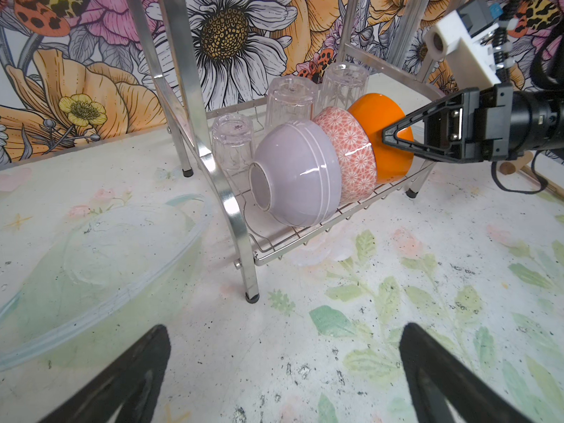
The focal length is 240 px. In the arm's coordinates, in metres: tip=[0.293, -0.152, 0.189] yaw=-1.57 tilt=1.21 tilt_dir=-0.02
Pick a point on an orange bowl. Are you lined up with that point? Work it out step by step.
Orange bowl: pixel (373, 114)
Where the gripper would land if lowered vertically: (273, 397)
Error right in the image ≈ 0.109 m
Error up in the image ≈ 0.237 m
Image right, in the arm's axes = (cos(yaw), sin(yaw)) = (cos(-1.57), sin(-1.57)) = (0.001, -1.000)
Image up, in the arm's axes = (-sin(yaw), cos(yaw)) = (1.000, 0.001)
Move = error right × image right + error up × image up = 0.109 × (0.001, -1.000) + 0.237 × (1.000, 0.001) = (0.237, -0.109) m
New position = tip + move = (0.293, -0.152) + (0.237, -0.109) = (0.530, -0.261) m
Distance to move = √(0.237² + (-0.109)²) = 0.261 m
Lined up (within 0.02 m)? 0.261 ≥ 0.02, so no
